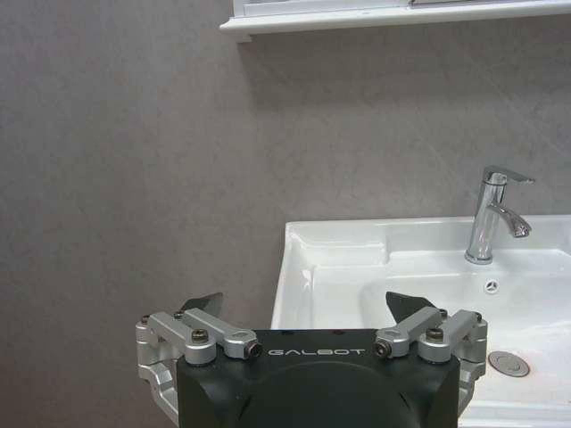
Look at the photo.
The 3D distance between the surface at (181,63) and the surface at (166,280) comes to 50 cm.
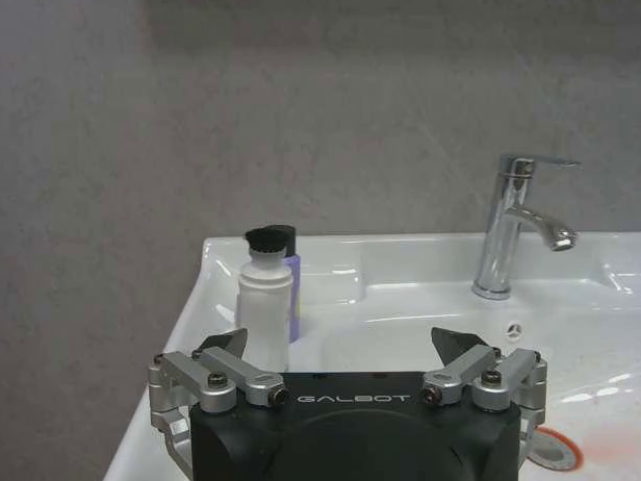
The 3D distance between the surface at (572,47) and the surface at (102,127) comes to 63 cm.
